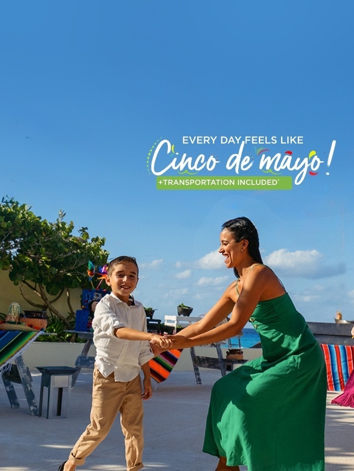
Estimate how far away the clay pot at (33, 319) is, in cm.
740.2
